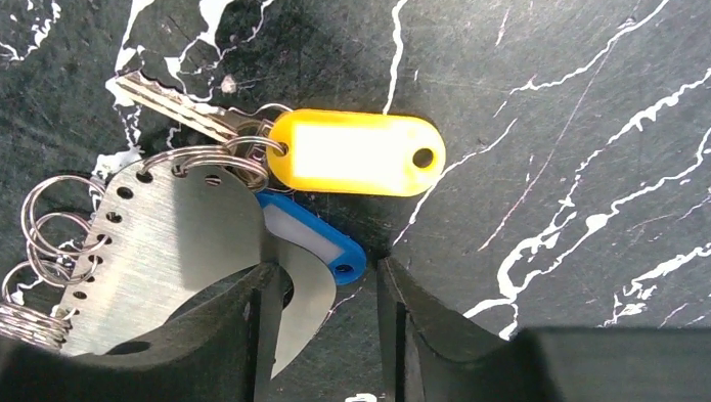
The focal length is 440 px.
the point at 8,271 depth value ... 14.5 cm
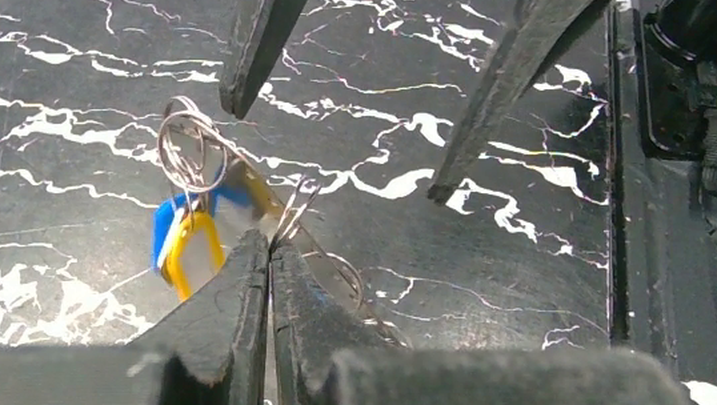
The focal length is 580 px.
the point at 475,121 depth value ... 12.4 cm
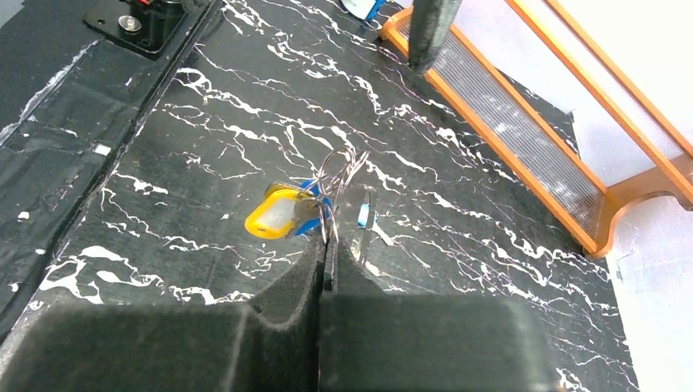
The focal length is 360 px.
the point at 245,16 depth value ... 45.2 cm
